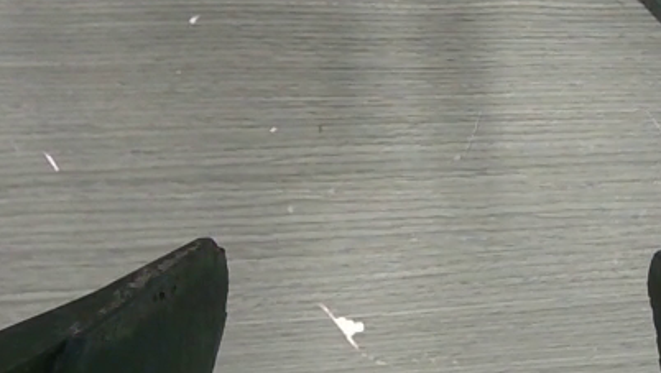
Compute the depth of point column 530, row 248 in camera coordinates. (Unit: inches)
10.8 inches.
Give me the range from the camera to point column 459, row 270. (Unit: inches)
10.8 inches.
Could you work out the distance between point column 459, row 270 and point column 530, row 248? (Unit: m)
0.029 meters.
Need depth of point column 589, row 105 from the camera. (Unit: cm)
25.8 centimeters.
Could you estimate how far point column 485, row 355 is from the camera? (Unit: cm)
28.6 centimeters.
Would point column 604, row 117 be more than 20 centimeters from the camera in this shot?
Yes.
